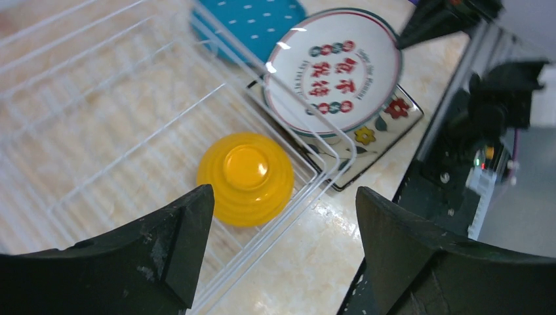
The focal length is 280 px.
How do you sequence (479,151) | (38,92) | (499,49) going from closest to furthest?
1. (38,92)
2. (479,151)
3. (499,49)

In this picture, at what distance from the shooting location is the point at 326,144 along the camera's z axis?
0.414 m

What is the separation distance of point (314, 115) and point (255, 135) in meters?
0.092

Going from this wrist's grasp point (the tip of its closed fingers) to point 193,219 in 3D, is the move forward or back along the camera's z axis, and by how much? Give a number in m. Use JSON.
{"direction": "back", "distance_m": 0.032}

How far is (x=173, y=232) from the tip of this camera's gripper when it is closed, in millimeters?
65

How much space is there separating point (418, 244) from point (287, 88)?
1.185 ft

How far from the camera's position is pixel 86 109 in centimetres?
40.2

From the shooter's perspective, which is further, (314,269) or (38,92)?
(38,92)

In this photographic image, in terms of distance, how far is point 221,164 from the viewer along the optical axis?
33.6 cm

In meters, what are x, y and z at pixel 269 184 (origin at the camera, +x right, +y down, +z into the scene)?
(-0.016, 0.031, 0.335)

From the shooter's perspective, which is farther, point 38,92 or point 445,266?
point 38,92

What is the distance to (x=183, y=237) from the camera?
0.106 m

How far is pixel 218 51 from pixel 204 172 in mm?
220

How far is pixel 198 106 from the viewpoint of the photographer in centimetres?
43.0

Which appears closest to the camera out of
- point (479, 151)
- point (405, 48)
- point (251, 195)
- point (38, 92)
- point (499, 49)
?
point (251, 195)

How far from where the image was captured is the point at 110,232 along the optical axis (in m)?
0.086

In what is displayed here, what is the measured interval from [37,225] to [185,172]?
183 millimetres

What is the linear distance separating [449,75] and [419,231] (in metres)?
0.549

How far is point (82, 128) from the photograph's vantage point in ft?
1.285

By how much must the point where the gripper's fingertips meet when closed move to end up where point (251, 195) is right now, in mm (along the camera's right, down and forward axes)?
(-36, 25, 179)

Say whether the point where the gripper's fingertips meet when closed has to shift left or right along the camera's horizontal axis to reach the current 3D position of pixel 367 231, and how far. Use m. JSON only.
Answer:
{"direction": "right", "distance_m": 0.038}

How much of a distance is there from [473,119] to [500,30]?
14.29 inches

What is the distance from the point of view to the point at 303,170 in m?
0.417

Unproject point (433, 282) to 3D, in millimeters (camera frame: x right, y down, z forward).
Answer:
(39, 32, 72)

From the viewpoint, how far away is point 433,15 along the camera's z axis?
1.059 feet

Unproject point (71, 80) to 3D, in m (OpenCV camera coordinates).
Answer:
(-0.313, -0.114, 0.415)

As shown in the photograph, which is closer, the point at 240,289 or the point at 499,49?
the point at 240,289
